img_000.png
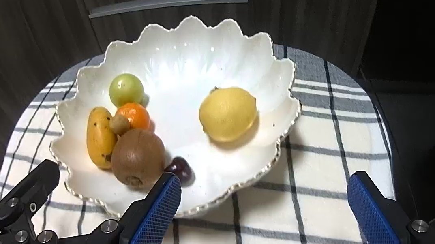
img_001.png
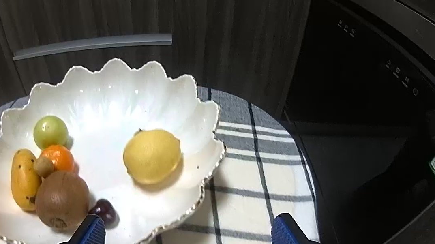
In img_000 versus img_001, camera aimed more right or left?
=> left
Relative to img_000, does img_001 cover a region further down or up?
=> up
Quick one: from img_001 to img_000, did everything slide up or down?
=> up
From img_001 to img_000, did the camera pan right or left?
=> left
